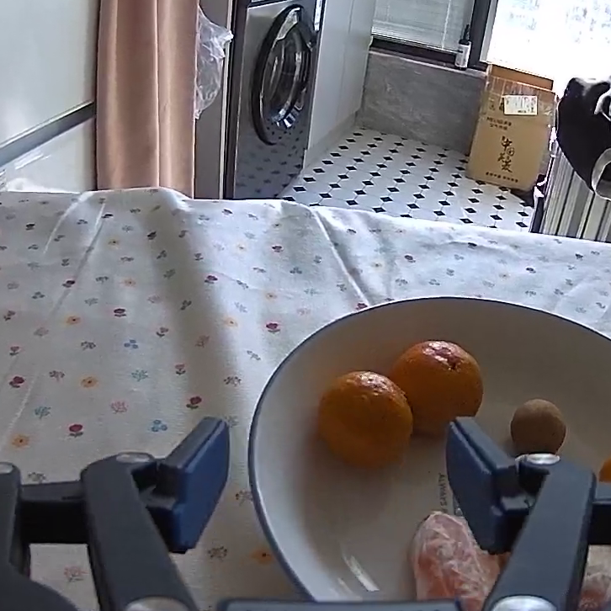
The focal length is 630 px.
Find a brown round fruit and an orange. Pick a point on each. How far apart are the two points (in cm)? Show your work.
Brown round fruit: pixel (536, 425), depth: about 25.5 cm
Orange: pixel (363, 410), depth: about 23.4 cm
Offset across the image: about 7.6 cm
Depth offset = 25.5 - 23.4 = 2.1 cm
Distance = sqrt(offset across the image^2 + depth offset^2) = sqrt(7.6^2 + 2.1^2) = 7.9 cm
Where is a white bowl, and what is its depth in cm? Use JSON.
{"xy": [339, 528], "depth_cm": 21.7}
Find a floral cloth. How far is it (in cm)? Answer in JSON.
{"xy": [50, 333], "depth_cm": 29.7}
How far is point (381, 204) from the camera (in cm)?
212.0
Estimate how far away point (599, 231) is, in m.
1.190
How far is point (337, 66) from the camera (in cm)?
225.7
